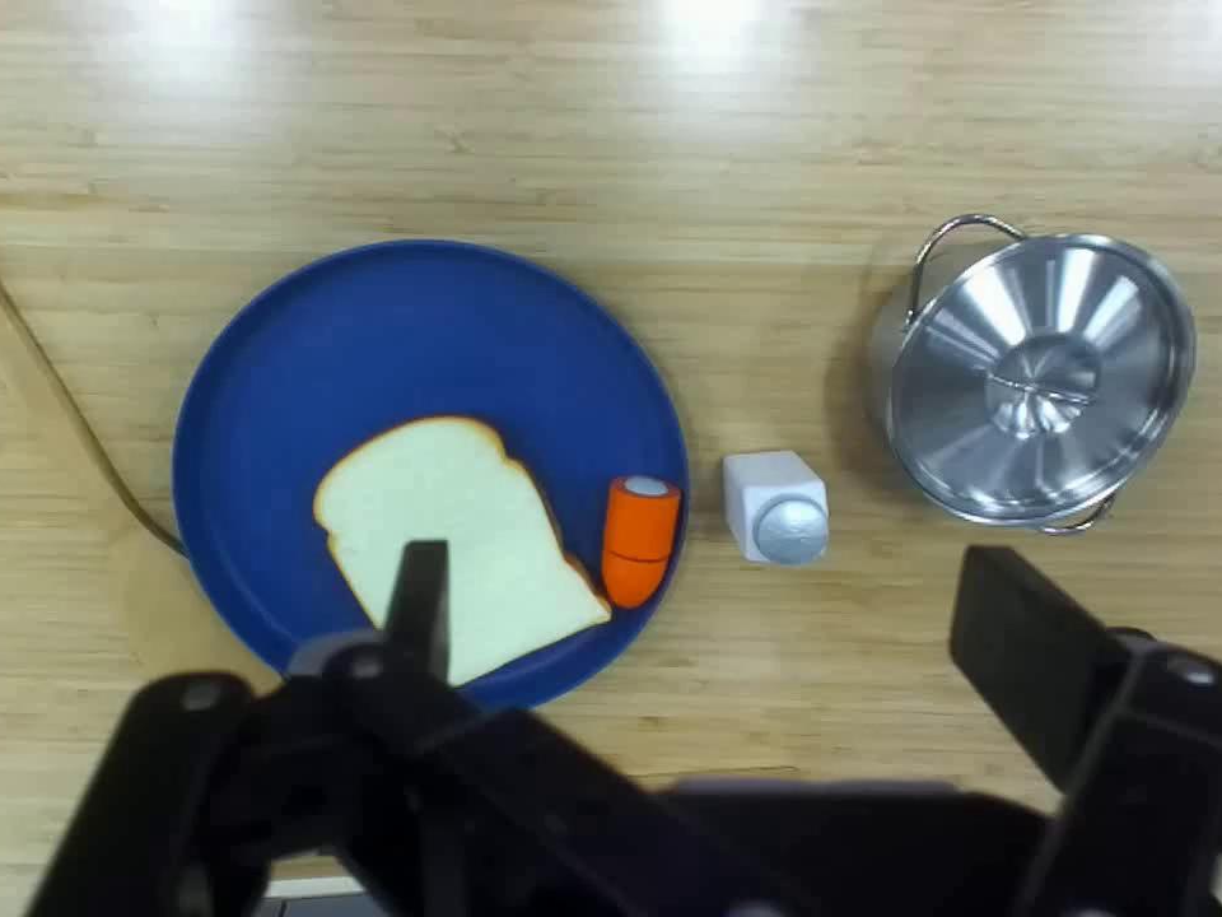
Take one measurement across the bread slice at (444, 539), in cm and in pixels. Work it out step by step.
Real span ≈ 13.2 cm
Edges: (381, 434), (516, 658)
Apparent span = √((516 - 381)² + (658 - 434)²) = 262 px
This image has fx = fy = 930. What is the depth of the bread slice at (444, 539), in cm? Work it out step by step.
Depth = focal length × real span / apparent span = 930 × 13.2 / 262 = 46.9 cm
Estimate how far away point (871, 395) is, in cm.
43.7
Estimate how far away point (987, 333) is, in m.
0.38
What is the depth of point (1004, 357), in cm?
38.0
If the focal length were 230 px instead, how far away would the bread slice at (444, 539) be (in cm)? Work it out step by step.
Depth = focal length × real span / apparent span = 230 × 13.2 / 262 = 11.6 cm
